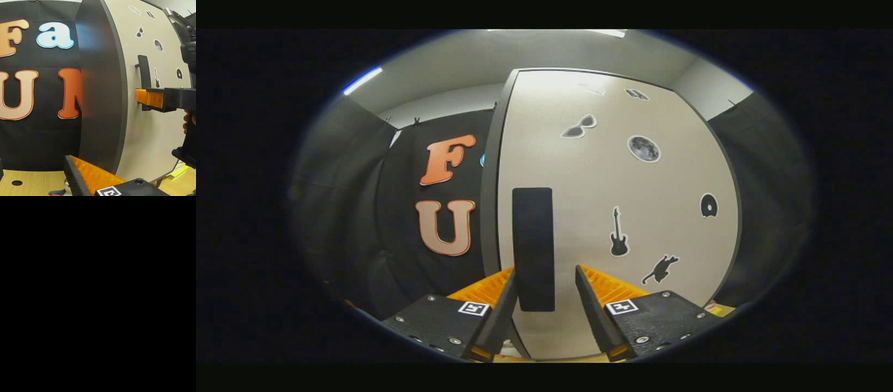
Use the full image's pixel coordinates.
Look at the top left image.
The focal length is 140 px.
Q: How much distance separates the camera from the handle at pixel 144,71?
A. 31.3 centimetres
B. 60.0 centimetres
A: A.
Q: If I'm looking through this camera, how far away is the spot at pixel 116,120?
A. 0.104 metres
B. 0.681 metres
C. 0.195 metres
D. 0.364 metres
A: D.
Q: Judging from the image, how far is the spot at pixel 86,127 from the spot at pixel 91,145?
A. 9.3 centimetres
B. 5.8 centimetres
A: A.
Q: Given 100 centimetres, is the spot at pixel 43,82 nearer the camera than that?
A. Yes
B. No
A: A.
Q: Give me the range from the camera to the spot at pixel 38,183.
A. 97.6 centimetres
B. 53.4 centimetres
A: B.
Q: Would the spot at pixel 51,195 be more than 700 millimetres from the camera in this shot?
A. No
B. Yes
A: A.
